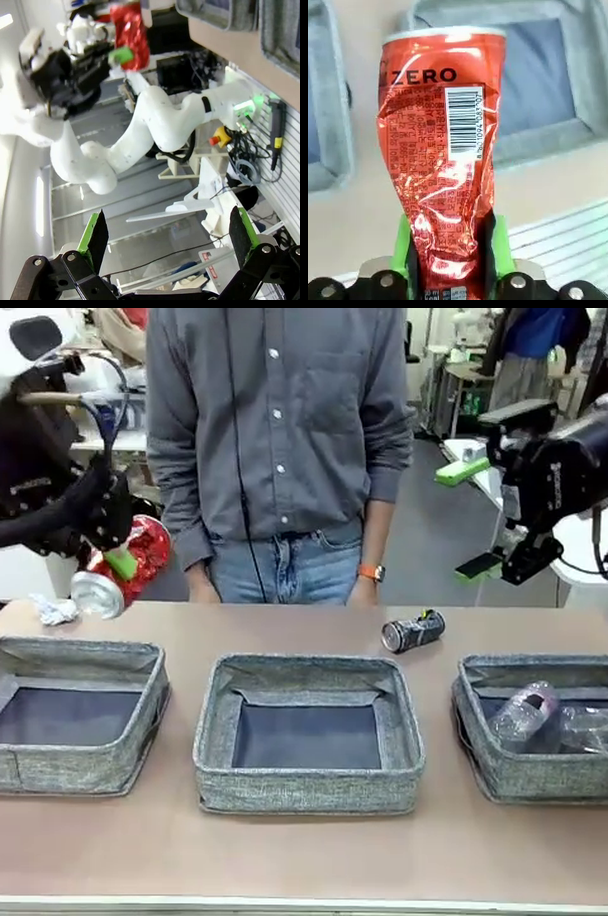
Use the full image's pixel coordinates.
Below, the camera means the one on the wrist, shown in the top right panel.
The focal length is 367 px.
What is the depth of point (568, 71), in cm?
51.2
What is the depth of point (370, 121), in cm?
45.7
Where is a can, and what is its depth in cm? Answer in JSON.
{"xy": [445, 163], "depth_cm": 13.1}
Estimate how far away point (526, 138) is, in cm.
50.4
